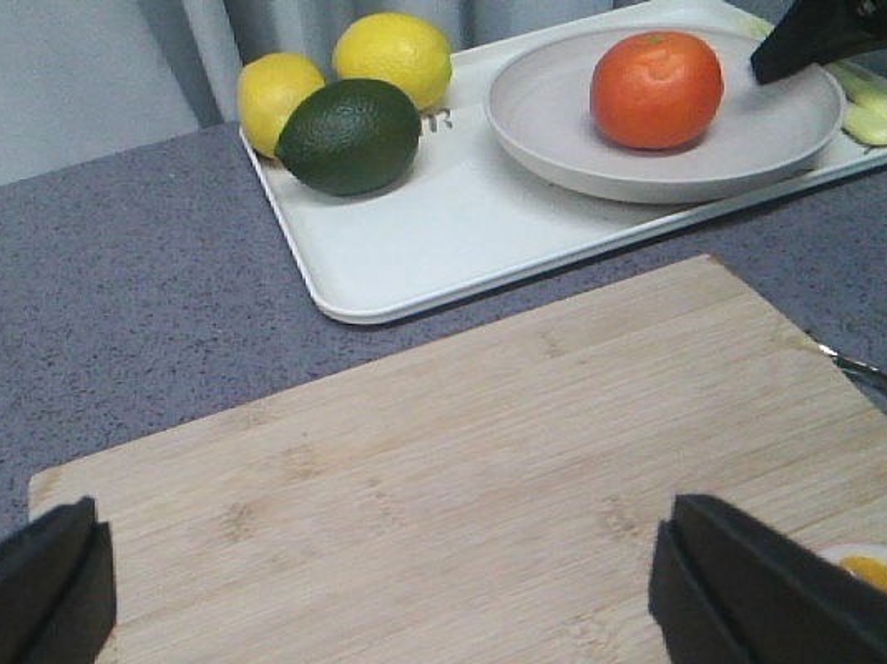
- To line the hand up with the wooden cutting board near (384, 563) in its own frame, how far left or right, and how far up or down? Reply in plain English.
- It's 4 mm to the right and 97 mm down.
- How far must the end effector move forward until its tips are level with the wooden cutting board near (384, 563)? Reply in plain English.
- Estimated 152 mm.
